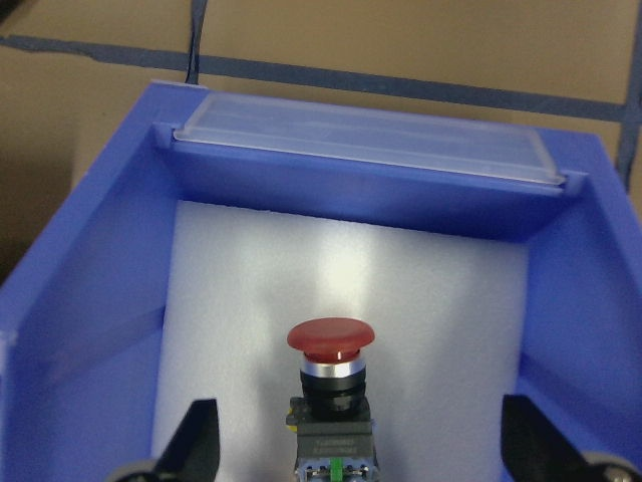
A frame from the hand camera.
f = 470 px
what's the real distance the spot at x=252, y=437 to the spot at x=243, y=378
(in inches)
1.2 inches
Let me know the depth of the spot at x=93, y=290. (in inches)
6.2 inches
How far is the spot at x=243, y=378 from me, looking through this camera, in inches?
9.1 inches
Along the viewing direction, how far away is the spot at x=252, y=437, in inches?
9.2 inches
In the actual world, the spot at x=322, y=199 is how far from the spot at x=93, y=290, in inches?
4.0 inches
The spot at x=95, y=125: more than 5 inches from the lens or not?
yep
